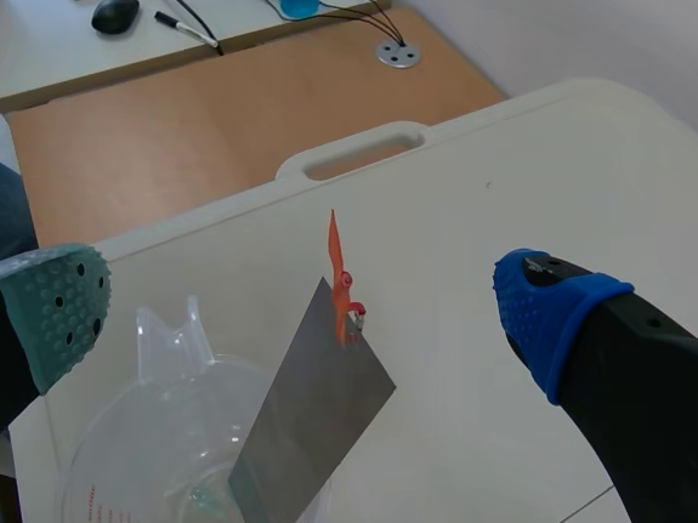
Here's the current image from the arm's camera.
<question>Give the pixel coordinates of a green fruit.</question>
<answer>not in frame</answer>
